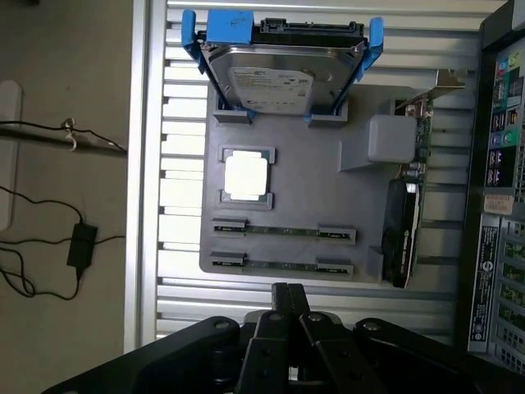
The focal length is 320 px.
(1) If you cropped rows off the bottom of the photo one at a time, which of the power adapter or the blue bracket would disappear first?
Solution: the power adapter
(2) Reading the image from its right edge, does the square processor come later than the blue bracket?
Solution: yes
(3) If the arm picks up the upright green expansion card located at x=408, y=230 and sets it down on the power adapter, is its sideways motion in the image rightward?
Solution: no
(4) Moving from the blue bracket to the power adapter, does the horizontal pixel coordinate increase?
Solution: no
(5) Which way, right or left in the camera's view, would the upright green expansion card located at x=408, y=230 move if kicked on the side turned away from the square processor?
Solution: left
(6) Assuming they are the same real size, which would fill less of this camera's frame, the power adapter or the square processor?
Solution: the power adapter
